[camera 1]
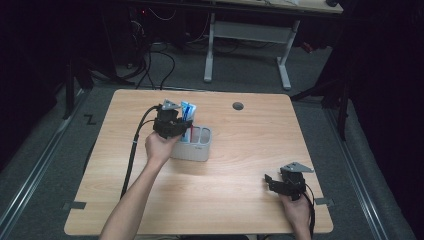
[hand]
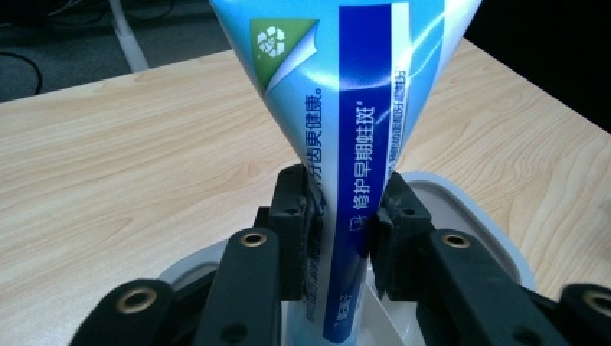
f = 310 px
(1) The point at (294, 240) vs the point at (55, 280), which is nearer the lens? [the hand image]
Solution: the point at (294, 240)
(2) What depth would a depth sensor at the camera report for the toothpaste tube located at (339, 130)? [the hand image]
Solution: 0.069 m
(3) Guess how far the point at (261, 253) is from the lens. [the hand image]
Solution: 0.066 m
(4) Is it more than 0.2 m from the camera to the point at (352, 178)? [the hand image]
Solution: no
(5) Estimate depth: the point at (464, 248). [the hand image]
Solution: 0.068 m
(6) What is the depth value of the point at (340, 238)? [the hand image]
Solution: 0.083 m
